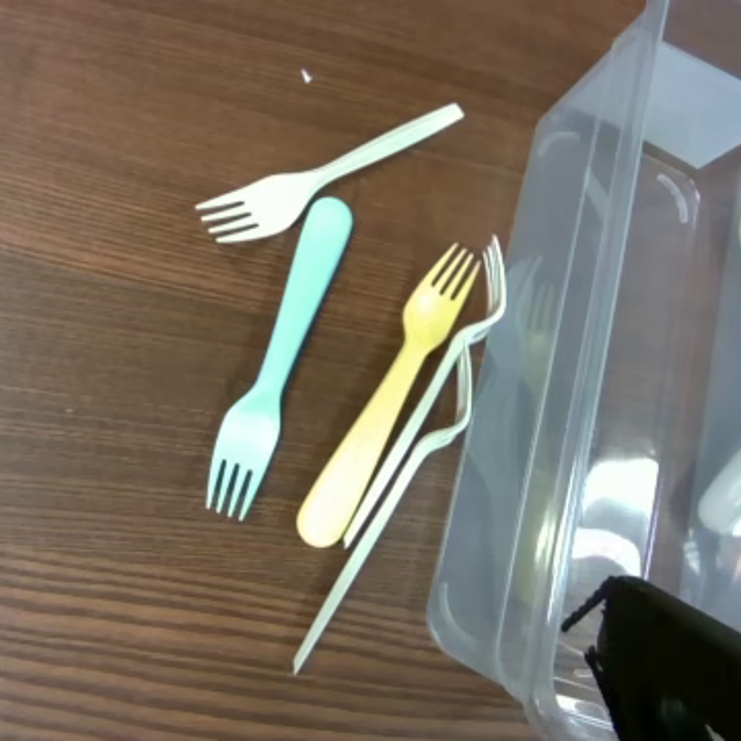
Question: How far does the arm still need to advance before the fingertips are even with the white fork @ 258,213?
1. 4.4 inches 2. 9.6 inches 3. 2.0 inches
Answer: 2

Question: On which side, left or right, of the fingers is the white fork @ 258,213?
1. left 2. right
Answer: 1

